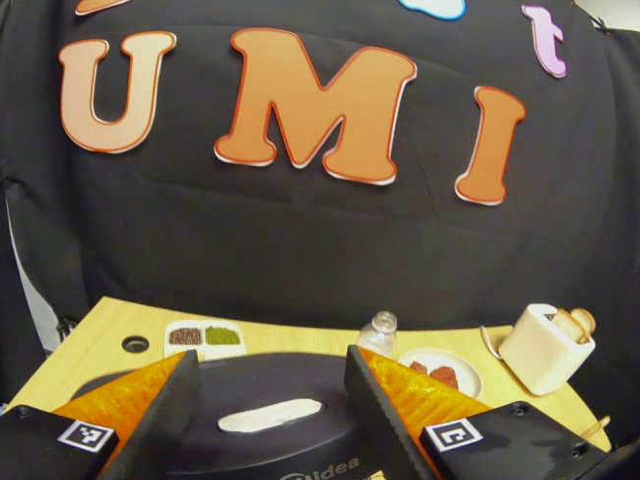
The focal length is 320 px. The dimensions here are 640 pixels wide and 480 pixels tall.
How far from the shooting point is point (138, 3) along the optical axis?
39.4 cm

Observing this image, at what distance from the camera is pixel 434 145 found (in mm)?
593

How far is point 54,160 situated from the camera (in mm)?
559

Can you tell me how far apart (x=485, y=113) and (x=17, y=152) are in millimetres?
1161

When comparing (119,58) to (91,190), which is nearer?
(119,58)

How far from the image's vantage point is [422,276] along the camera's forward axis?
712 millimetres

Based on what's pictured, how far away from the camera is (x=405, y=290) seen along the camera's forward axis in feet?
2.364

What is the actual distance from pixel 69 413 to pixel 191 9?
71.8 centimetres

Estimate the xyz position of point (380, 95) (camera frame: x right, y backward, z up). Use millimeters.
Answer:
(127, -538, 314)

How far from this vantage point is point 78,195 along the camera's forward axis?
0.587 meters

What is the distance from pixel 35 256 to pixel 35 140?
0.400 metres

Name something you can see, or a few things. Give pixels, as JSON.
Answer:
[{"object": "black rice cooker", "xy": [267, 453]}]

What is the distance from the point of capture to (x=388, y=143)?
579mm

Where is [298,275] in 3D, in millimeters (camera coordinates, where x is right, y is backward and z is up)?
(-47, -674, -89)

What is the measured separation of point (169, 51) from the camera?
0.457 meters

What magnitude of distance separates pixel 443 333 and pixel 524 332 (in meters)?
0.230
